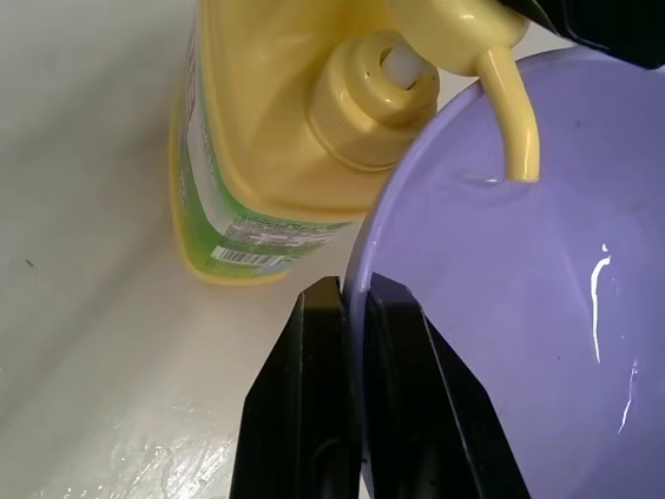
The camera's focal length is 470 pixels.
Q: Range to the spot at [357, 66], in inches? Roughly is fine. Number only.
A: 4
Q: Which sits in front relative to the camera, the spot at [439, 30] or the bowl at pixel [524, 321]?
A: spot at [439, 30]
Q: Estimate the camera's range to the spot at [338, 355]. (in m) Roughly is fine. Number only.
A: 0.07
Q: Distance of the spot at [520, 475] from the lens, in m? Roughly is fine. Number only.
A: 0.06
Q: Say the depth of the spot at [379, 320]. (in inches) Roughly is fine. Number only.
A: 3
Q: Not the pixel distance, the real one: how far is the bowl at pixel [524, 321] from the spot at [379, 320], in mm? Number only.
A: 80
